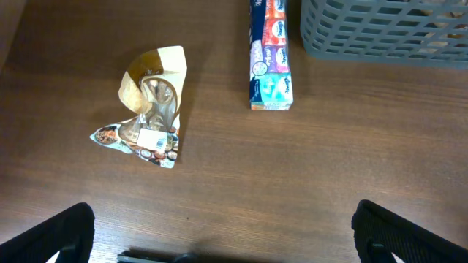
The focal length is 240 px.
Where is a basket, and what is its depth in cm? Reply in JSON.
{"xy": [385, 31], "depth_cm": 34.8}
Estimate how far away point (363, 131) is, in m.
0.43
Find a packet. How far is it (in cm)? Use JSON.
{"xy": [143, 136], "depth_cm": 41.2}
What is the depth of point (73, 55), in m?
0.51
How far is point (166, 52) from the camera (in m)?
0.42
